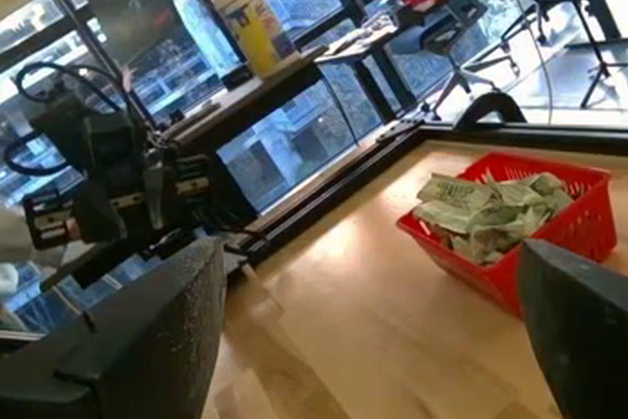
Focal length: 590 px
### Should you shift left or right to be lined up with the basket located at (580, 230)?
To line up with the basket located at (580, 230), the gripper must shift right.

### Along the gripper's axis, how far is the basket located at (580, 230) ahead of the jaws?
To be level with the basket located at (580, 230), the gripper must still advance 252 mm.

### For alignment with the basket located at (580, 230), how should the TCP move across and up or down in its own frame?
In the gripper's frame, pointing the fingers straight at the basket located at (580, 230) calls for a shift of 161 mm to the right and 124 mm down.

